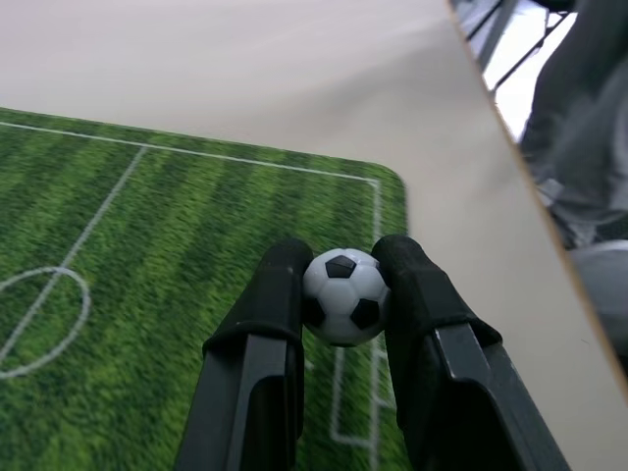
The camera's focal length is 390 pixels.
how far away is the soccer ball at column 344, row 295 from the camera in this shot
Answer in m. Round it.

Depth: 0.08 metres.

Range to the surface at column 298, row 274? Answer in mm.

It's 80 millimetres away.

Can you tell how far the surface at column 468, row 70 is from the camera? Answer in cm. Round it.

Around 27 centimetres.

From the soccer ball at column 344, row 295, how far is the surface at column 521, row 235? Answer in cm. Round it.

I'd say 13 centimetres.

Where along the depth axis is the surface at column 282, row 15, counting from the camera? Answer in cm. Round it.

Roughly 32 centimetres from the viewpoint.

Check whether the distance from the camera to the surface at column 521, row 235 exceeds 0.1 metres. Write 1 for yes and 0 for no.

1

